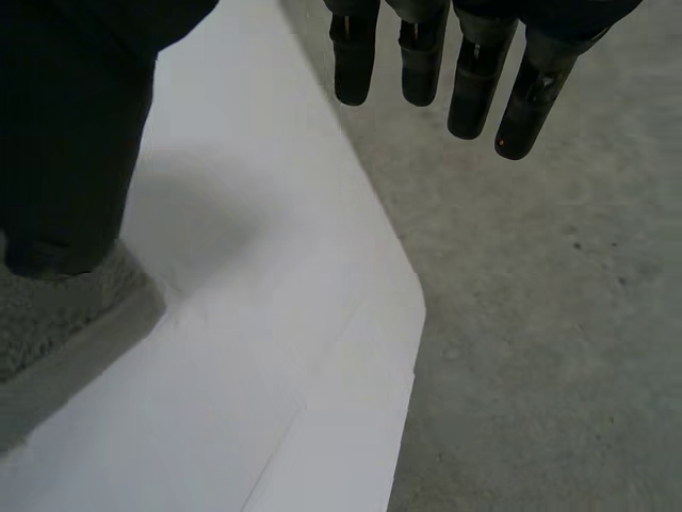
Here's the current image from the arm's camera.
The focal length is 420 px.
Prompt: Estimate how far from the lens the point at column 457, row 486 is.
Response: 30 inches or so.

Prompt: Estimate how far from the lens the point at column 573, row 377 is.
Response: 24 inches or so.

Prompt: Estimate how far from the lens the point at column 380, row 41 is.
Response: 20 inches or so.

